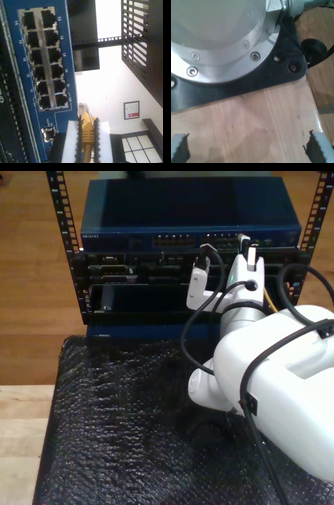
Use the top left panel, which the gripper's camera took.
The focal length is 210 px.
What is the direct line distance between the blue switch at pixel (24, 73) and the port block at pixel (44, 57)?
0.8 inches
Between the blue switch at pixel (24, 73) and point (107, 10), what's closest to the camera?
The blue switch at pixel (24, 73)
How far away from the viewer does point (44, 59) sit?
6.7 inches
Please determine how far apart point (142, 151) and point (61, 37) are.
204.8 inches
Range to the port block at pixel (44, 57)?
6.6 inches
